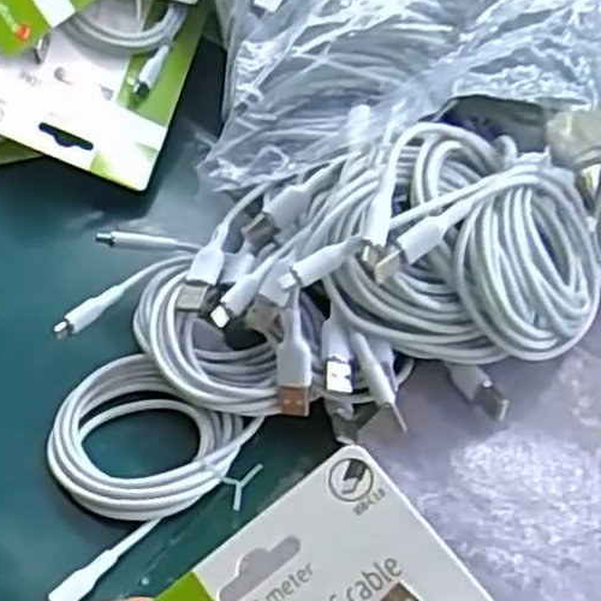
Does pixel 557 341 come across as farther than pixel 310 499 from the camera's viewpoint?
Yes

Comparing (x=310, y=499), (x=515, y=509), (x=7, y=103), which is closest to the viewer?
(x=310, y=499)

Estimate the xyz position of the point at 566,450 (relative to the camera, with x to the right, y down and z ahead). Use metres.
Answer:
(0.115, 0.068, 0.402)

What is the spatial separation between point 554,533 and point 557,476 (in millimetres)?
27

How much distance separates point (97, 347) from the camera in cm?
41.9

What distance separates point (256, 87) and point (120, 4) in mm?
131

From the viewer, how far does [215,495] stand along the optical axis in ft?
1.214

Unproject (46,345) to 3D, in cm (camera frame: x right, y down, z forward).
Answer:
(-12.9, 2.2, 42.4)

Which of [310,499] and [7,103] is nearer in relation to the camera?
[310,499]

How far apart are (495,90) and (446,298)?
0.083 m

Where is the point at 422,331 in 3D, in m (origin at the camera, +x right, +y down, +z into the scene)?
(0.050, 0.014, 0.385)

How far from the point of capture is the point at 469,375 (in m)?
0.406

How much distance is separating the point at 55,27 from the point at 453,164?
226mm

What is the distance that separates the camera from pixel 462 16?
40.4 cm

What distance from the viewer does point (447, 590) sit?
255mm

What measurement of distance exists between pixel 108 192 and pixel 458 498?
9.86 inches

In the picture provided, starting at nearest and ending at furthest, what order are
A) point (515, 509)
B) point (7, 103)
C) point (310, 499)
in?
point (310, 499) → point (515, 509) → point (7, 103)

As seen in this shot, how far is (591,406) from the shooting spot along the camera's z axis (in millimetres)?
417

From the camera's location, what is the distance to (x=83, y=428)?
0.385 metres

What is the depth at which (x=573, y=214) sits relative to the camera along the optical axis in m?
0.426

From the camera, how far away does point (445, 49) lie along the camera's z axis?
0.400m

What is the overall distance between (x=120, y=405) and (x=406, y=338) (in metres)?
0.132
